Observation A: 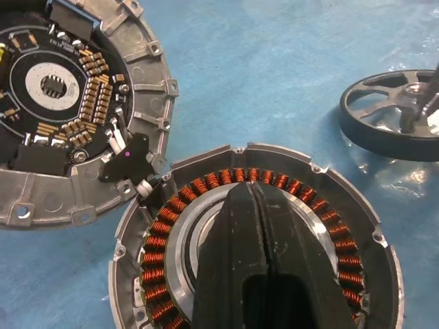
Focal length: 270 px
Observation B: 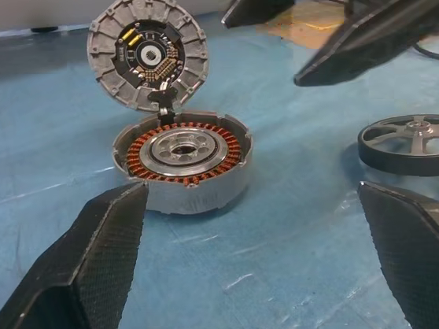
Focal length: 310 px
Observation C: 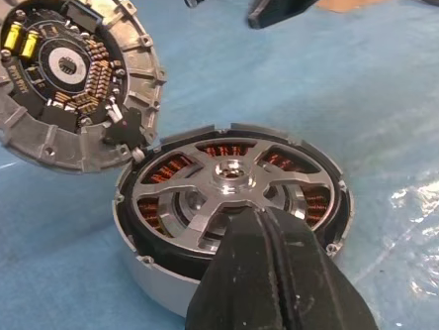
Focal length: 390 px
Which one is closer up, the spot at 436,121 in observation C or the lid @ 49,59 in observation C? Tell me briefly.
The lid @ 49,59 in observation C, I think.
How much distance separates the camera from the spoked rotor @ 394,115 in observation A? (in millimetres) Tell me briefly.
Roughly 167mm.
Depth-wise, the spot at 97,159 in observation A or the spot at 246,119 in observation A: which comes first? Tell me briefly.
That's the spot at 97,159 in observation A.
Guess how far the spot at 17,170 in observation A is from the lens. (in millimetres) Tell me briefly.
Roughly 79mm from the viewpoint.
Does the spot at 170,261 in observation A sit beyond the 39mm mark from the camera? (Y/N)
Y
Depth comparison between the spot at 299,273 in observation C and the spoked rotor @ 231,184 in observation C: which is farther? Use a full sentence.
The spoked rotor @ 231,184 in observation C is the farther one.
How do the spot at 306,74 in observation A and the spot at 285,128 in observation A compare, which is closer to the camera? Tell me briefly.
The spot at 285,128 in observation A, it seems.
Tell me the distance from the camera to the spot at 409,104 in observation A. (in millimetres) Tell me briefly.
It's roughly 152mm from the lens.
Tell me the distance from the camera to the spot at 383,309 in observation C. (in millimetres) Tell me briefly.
153mm or so.
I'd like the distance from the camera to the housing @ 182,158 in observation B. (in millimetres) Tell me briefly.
198mm or so.
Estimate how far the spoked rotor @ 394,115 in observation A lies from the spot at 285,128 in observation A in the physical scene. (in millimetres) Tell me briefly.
They're about 67mm apart.
